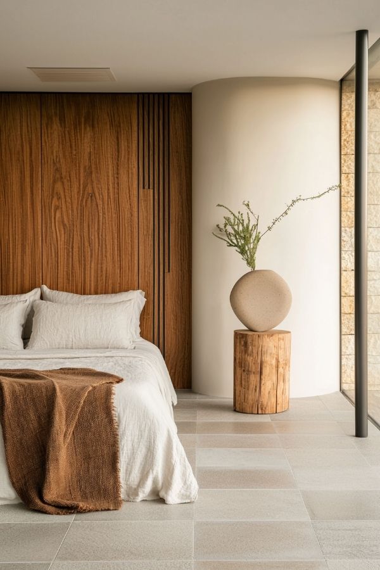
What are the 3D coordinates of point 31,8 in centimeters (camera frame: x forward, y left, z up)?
(360, 91, 158)

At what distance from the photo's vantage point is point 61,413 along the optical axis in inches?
121

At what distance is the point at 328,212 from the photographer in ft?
17.3

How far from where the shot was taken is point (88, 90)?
5.42m

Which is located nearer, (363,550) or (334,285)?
(363,550)

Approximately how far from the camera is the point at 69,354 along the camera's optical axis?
431cm

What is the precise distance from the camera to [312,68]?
16.1ft

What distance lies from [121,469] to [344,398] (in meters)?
2.67

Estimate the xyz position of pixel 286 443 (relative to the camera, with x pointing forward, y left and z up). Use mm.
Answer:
(4039, -620, -1014)

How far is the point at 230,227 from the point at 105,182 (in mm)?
1195

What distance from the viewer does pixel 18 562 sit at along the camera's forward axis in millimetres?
2467

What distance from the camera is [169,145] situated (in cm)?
554

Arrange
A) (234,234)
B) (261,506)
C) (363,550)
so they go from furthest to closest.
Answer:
(234,234) > (261,506) > (363,550)

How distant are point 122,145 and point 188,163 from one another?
0.60m

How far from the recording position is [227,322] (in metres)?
5.27

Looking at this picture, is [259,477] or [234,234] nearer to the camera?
[259,477]

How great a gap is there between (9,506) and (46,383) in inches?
24.1

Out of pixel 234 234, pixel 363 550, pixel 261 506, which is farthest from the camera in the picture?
pixel 234 234

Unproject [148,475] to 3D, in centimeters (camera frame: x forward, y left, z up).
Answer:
(311, 20, -94)

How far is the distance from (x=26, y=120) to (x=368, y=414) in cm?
372

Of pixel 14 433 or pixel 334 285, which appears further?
pixel 334 285

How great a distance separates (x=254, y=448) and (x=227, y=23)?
2.63m

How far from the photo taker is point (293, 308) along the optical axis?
523 cm
